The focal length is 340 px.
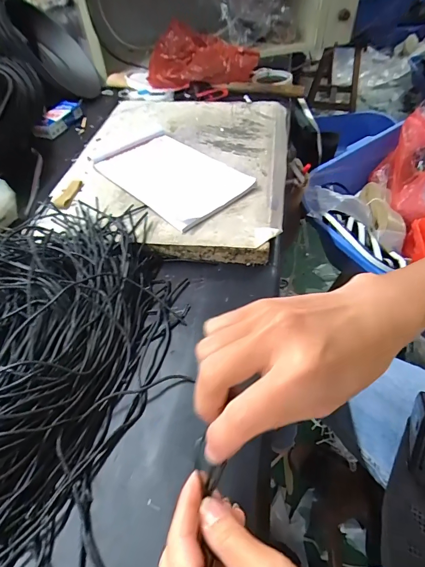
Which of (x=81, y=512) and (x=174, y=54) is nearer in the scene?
(x=81, y=512)

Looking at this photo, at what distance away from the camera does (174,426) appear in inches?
10.83

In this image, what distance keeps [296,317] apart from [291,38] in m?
1.028

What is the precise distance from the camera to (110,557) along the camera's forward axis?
0.228 metres

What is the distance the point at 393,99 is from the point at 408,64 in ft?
0.865

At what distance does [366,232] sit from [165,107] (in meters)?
0.438

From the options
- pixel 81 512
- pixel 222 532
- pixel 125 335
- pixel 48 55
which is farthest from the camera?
pixel 48 55

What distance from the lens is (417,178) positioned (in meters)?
0.679

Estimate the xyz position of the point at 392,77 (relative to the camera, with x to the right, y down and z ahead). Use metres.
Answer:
(1.223, -1.400, 2.326)

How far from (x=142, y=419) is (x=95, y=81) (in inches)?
30.83

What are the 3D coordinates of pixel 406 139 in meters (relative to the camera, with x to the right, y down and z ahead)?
(0.407, -0.302, 0.717)

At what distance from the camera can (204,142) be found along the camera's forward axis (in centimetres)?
54.9

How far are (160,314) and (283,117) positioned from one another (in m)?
0.458

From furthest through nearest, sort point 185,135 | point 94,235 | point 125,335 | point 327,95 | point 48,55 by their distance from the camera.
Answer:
point 327,95, point 48,55, point 185,135, point 94,235, point 125,335

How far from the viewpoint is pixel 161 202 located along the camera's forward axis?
586mm

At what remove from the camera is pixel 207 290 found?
371mm

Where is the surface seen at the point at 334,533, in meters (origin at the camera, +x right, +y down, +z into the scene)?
(0.278, 0.571, 0.783)

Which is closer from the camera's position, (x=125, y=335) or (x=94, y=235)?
(x=125, y=335)

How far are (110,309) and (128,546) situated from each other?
18.6 centimetres

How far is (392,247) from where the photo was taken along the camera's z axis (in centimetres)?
61.5

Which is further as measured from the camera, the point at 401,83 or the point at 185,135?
the point at 401,83

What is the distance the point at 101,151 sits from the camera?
21.45 inches

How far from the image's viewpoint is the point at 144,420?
287mm
